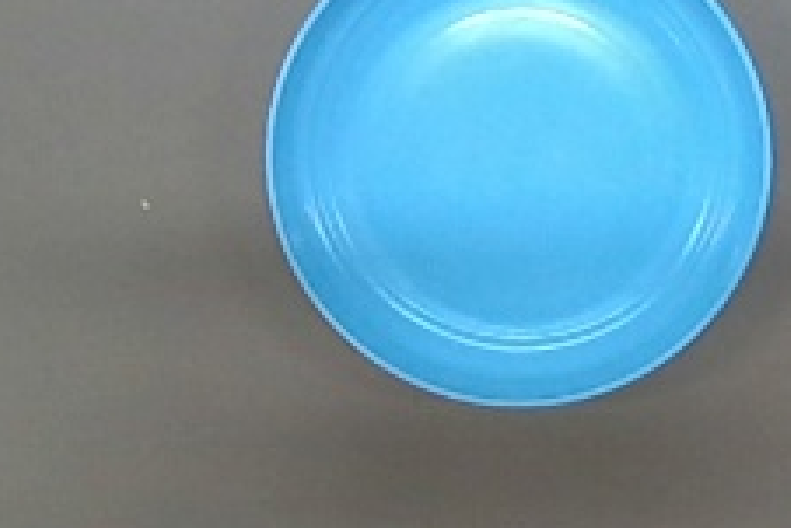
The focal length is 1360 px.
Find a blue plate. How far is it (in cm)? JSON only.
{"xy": [523, 141], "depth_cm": 54.9}
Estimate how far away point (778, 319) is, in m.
0.570
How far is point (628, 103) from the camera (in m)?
0.546
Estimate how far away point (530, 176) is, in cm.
55.1
